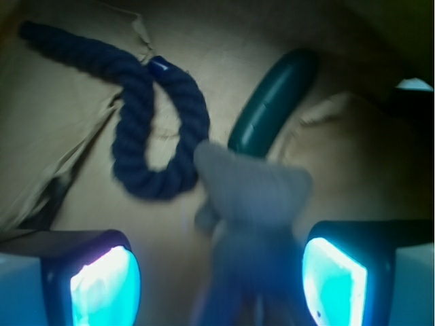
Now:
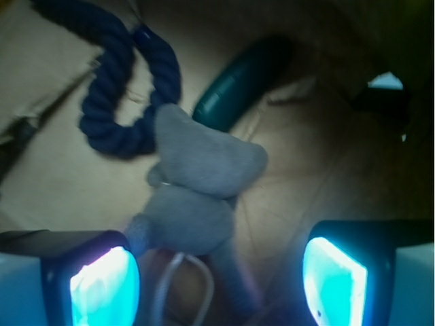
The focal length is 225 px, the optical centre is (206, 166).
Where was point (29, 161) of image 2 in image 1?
[68, 215]
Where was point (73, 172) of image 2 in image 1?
[115, 220]
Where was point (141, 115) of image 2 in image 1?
[174, 153]
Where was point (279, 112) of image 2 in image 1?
[314, 131]
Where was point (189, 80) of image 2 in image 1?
[213, 107]
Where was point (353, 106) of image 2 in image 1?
[385, 113]
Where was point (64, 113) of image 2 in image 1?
[94, 161]
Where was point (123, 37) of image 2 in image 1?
[142, 75]
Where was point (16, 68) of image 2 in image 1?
[33, 119]
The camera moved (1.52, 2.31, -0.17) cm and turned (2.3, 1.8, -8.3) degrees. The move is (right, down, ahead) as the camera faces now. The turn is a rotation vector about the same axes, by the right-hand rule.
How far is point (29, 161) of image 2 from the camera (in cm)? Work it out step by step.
Match in image 1: (68, 215)
Lens distortion: too large to triangulate
Estimated depth ≈ 11.9 cm
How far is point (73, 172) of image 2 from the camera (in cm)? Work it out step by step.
Match in image 1: (115, 220)
Lens distortion: small
Without the rotation = (115, 220) rotated by (-2.3, -1.8, 8.3) degrees = (98, 216)
Disparity in y = 216 - 172 = 44 px
Pixels from centre = 216 - 166 = 50 px
Depth = (focal length × move down - pixels from centre × move ahead) / disparity = (225 × 2.31 - 50 × (-0.17)) / 44 = (519.75 - (-8.5)) / 44 = 528.25 / 44 = 12.0 cm
